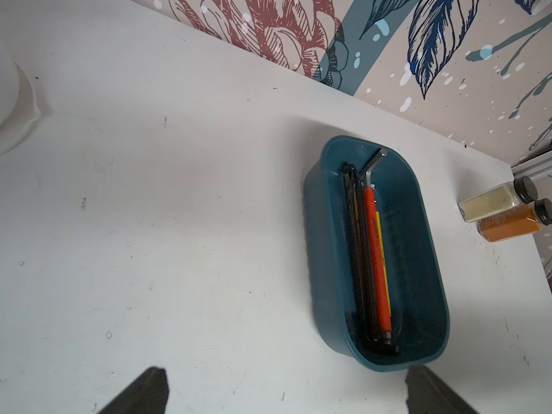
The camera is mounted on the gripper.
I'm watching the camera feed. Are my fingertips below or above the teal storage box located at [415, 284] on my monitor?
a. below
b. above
a. below
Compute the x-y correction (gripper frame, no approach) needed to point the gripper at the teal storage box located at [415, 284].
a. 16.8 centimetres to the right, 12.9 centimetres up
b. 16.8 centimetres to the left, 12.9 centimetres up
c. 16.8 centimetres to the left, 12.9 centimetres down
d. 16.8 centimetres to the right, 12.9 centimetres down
d. 16.8 centimetres to the right, 12.9 centimetres down
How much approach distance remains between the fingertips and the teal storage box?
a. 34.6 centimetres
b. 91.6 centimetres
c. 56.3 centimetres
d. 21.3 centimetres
d. 21.3 centimetres
